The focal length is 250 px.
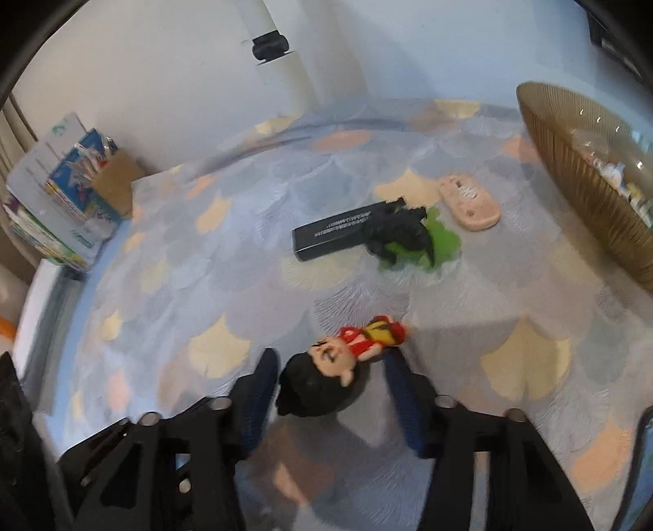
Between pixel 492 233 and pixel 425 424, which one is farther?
pixel 492 233

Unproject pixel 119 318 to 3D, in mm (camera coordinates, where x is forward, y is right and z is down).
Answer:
(215, -242, 35)

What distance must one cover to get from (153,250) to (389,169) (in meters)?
0.279

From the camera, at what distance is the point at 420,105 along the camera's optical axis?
0.193 m

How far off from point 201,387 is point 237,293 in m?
0.073

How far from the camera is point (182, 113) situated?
0.277m

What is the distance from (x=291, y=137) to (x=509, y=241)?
220 millimetres

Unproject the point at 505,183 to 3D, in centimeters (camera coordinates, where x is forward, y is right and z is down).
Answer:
(15.5, 14.4, -8.6)

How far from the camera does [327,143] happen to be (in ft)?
0.690

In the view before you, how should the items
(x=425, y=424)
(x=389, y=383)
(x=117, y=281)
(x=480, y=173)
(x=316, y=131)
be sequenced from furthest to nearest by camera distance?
(x=117, y=281) > (x=316, y=131) > (x=480, y=173) > (x=389, y=383) > (x=425, y=424)

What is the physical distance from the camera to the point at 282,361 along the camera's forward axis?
14.1 cm

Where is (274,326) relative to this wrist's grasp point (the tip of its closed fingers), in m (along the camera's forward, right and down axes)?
(0.025, -0.035, -0.013)

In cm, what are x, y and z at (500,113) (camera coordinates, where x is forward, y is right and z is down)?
(17.6, 18.6, -19.1)

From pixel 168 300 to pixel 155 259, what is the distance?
0.083m

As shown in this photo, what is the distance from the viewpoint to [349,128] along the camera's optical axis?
211 millimetres

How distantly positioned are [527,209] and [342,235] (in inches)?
5.65

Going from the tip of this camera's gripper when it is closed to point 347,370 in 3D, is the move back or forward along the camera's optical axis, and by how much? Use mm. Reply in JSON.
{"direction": "back", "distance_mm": 22}

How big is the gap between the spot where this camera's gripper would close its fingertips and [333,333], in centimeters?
1.6

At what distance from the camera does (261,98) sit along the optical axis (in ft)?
0.864

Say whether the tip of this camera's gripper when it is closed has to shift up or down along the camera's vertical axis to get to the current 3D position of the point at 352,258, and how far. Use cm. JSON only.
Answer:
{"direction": "up", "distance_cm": 5.6}

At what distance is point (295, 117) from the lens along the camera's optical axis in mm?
211

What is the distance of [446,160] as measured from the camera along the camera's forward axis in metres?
0.182

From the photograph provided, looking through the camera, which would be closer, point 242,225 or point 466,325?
point 466,325

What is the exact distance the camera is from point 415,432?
70 millimetres

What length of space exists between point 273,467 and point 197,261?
0.596 feet

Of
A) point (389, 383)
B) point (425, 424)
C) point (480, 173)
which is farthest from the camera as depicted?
point (480, 173)

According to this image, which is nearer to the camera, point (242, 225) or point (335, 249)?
point (335, 249)
